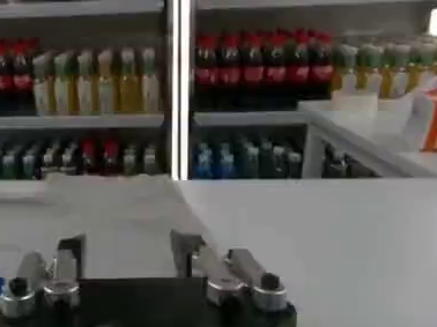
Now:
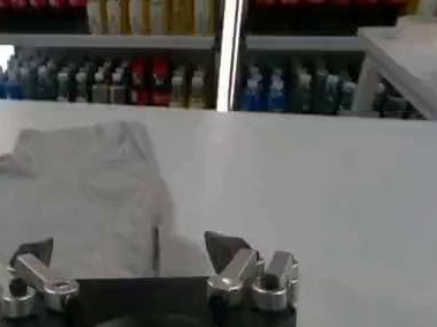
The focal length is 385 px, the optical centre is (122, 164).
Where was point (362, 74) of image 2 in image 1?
[307, 144]
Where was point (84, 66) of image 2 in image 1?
[32, 148]
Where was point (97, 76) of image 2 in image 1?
[46, 158]
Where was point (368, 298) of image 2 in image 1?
out of view
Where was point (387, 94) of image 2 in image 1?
[328, 162]
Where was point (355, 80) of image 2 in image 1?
[299, 150]
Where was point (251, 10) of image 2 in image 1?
[197, 90]
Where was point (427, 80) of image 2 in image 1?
[381, 142]
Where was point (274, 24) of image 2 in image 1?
[218, 102]
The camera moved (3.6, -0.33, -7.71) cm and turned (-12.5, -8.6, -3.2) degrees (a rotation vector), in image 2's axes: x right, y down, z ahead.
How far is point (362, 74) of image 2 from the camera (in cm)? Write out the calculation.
Same point in image 1: (307, 144)
Lens distortion: small
Without the rotation = (307, 144) rotated by (12.5, 8.6, 3.2) degrees = (396, 65)
Disparity in x = 396 - 362 = 34 px
Pixels from centre = 396 - 122 = 274 px
Depth = (focal length * move right - pixels from centre * move ahead) / disparity = (385 * 3.6 - 274 * (-7.71)) / 34 = (1386 - (-2112.54)) / 34 = 3498.54 / 34 = 102.9 cm
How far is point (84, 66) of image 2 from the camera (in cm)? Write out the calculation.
Same point in image 1: (32, 148)
Lens distortion: small
Without the rotation = (32, 148) rotated by (12.5, 8.6, 3.2) degrees = (93, 59)
Disparity in x = 93 - 84 = 9 px, too small to triangulate
Depth by eye ≈ 151.5 cm
